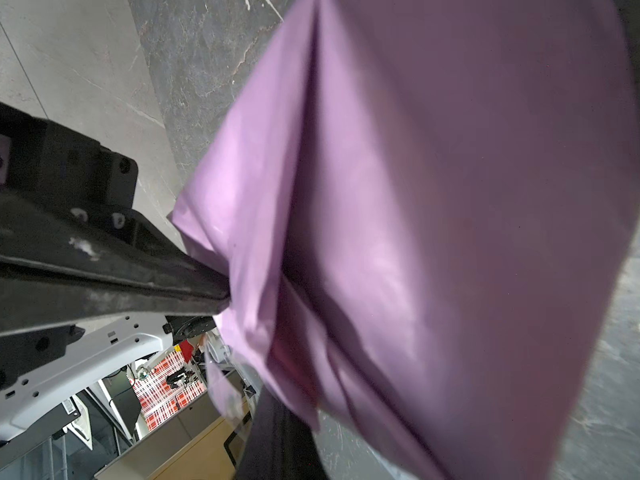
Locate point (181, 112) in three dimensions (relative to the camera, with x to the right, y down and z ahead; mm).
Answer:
(-223, -191, 403)

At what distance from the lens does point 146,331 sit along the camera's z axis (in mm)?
342

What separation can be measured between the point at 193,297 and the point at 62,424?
2.364 ft

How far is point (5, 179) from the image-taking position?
8.8cm

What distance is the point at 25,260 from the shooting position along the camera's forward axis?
0.075 m

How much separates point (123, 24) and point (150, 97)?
0.117 metres

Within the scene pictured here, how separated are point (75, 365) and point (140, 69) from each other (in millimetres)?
515

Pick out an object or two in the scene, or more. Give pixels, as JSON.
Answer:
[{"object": "paper", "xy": [453, 208]}]

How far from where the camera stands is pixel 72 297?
0.081 meters

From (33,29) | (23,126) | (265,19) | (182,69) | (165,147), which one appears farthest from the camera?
(165,147)

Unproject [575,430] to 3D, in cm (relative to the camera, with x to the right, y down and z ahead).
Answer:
(13.7, 9.7, 17.0)

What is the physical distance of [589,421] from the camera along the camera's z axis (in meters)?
0.163

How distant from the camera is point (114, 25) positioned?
1.460 ft

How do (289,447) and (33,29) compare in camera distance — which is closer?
(289,447)

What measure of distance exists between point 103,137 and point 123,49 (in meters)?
0.162

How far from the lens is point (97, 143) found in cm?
12.0

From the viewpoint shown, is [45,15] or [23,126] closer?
[23,126]

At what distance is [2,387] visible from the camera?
3.39 inches
